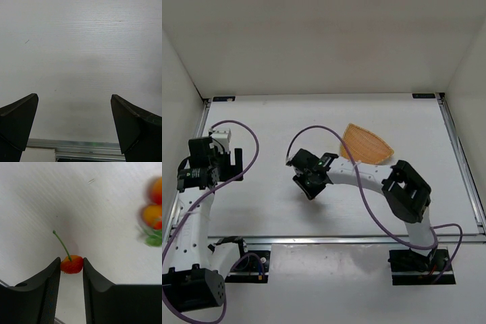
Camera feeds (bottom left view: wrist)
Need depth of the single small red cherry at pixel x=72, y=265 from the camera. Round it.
About 0.14 meters
